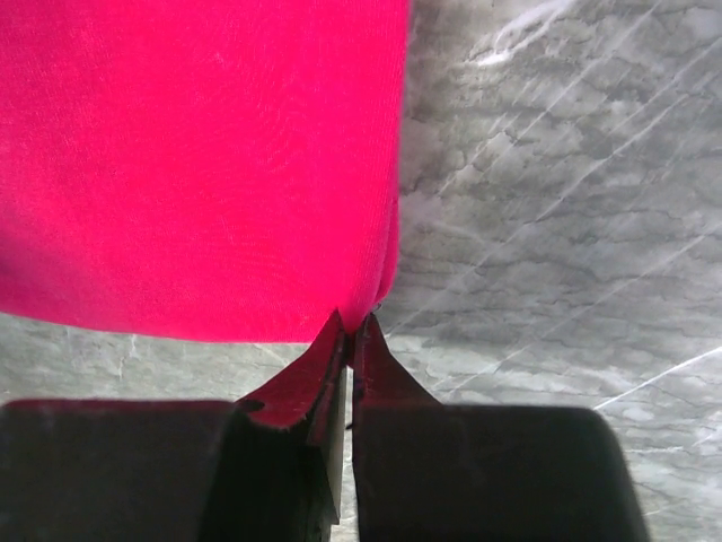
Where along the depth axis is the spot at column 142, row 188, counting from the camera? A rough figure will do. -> About 13 cm from the camera.
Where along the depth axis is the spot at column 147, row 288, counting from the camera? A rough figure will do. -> About 15 cm from the camera.
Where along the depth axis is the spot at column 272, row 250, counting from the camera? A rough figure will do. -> About 13 cm from the camera.
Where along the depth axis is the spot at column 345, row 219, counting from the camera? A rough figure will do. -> About 12 cm from the camera.
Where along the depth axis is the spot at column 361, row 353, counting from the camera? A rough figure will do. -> About 10 cm from the camera.
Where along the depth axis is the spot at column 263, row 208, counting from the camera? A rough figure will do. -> About 13 cm from the camera.
